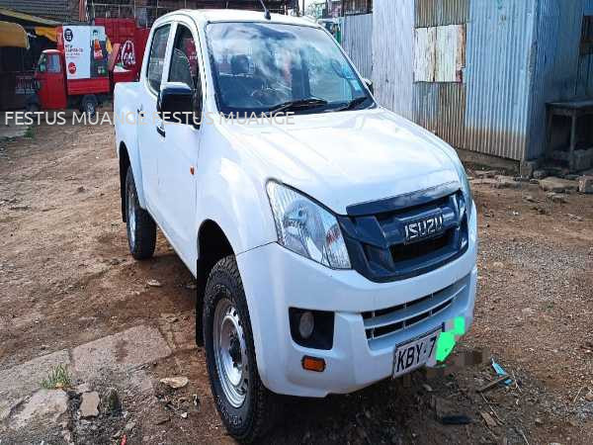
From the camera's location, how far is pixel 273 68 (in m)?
3.56

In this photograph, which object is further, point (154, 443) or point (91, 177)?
point (91, 177)

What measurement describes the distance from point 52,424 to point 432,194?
2382 millimetres

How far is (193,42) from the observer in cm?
367

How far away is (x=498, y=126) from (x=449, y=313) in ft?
24.1

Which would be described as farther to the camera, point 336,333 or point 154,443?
point 154,443

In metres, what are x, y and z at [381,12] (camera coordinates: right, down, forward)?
(1.85, -4.61, 12.15)

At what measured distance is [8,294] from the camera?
190 inches

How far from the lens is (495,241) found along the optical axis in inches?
229

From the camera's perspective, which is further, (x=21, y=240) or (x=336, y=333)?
(x=21, y=240)

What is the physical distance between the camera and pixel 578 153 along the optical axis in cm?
885

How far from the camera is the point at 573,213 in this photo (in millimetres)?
7008

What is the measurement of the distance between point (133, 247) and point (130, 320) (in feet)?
4.29

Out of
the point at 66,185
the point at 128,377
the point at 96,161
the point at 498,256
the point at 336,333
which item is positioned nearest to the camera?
the point at 336,333

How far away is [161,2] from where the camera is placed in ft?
104

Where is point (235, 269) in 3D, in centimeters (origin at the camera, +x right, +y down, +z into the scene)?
(-29, 23, 268)

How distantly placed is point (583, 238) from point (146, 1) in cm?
3001

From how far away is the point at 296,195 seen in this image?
7.96ft

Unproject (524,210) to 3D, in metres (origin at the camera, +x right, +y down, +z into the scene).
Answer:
(2.91, -0.16, 7.08)

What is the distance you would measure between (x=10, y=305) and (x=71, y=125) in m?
13.4

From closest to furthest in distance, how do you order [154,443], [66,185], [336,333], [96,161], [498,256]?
[336,333] → [154,443] → [498,256] → [66,185] → [96,161]

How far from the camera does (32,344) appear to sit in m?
3.99

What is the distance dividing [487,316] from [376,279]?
216cm
